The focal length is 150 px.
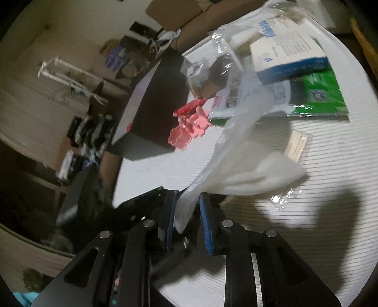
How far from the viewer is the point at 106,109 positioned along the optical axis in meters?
1.075

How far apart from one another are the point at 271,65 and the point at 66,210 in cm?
29.0

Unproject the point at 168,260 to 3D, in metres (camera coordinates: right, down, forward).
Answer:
(-0.015, 0.086, 0.099)

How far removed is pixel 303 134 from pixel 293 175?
5.8cm

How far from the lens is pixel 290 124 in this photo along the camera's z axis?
0.159 metres

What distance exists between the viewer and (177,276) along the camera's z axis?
205mm

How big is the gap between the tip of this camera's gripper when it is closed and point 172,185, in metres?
0.188

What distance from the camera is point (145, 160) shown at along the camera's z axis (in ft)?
1.497

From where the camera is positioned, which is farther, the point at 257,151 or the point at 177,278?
the point at 177,278

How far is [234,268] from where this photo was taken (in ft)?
0.149

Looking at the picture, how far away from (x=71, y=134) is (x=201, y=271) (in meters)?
1.451

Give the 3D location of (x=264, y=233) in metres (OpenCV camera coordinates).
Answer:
(0.044, 0.043, 0.064)

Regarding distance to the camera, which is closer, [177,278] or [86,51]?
[177,278]

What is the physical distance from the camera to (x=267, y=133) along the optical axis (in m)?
0.185

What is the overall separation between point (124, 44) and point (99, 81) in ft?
2.279

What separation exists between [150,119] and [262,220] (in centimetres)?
28.8

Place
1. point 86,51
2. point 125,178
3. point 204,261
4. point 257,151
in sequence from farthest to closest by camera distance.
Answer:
point 86,51 > point 125,178 > point 204,261 > point 257,151

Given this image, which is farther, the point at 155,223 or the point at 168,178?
the point at 168,178

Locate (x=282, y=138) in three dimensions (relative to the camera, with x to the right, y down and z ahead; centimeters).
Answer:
(13.0, -2.4, 16.5)

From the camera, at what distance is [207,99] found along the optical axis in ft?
1.046

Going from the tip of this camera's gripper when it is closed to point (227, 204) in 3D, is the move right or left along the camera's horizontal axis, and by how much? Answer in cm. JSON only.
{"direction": "right", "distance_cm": 6.0}

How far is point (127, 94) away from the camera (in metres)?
1.422

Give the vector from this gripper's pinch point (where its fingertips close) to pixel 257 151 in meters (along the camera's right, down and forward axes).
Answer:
(0.078, -0.041, 0.020)

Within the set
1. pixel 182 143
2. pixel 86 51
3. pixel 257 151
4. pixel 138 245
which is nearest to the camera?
pixel 138 245

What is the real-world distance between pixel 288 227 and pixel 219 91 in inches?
10.37

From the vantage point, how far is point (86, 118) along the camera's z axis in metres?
1.127

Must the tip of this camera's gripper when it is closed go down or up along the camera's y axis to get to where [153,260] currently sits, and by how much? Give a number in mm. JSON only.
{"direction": "down", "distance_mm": 51}
